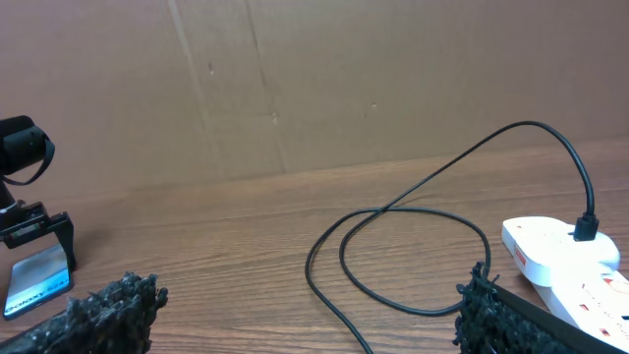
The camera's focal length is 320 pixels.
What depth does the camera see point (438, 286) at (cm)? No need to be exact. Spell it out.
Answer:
Thirty-three centimetres.
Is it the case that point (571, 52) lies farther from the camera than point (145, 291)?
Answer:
Yes.
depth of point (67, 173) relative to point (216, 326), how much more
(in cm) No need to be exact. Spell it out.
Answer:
Forty-two centimetres.
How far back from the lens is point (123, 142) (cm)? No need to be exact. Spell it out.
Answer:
Seventy centimetres.
